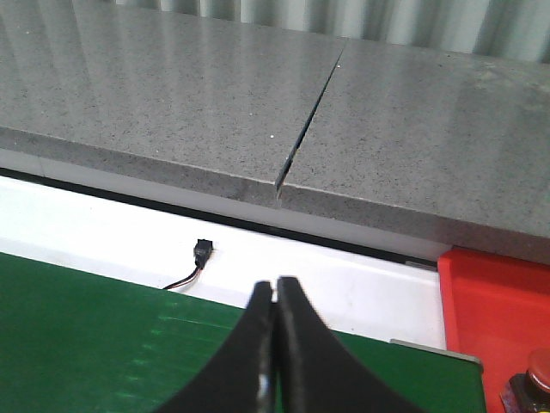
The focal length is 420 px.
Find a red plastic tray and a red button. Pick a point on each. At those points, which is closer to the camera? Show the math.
Red plastic tray: pixel (495, 296), depth ≈ 51.4 cm
Red button: pixel (539, 357), depth ≈ 36.7 cm
Depths: 36.7 < 51.4
Answer: red button
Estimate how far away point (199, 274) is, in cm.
51.7
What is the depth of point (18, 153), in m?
0.62
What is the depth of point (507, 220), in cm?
48.1
